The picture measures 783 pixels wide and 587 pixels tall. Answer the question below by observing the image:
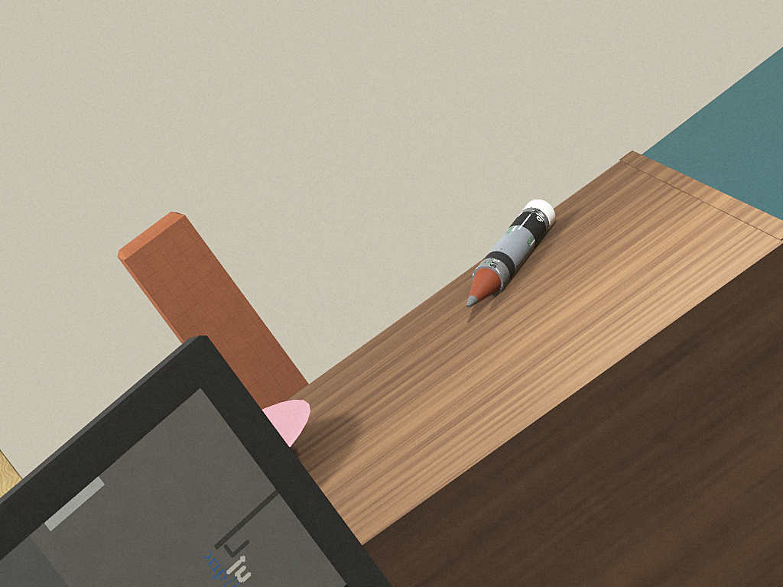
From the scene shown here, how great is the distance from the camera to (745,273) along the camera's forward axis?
86.4 centimetres

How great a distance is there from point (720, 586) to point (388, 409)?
18.0cm

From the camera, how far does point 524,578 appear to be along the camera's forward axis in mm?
872

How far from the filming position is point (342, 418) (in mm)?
1039

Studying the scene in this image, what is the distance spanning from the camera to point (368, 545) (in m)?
0.863

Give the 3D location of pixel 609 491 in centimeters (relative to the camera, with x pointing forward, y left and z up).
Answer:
(87.0, -7.7, -7.0)

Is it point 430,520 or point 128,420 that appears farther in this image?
point 430,520

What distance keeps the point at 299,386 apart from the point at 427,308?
2.961 feet

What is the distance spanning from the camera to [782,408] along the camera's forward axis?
87.3 cm

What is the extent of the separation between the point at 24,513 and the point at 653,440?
0.382 m

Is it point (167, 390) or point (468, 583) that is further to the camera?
point (468, 583)

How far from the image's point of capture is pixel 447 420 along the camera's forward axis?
93.4 centimetres

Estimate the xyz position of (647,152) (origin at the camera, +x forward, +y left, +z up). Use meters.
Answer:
(5.530, -0.573, 0.316)

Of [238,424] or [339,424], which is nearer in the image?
[238,424]

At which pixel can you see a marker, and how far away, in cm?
(511, 251), 106.6 cm

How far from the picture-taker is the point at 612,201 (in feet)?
3.524

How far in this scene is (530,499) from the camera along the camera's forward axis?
2.845ft

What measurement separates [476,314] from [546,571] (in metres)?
0.200
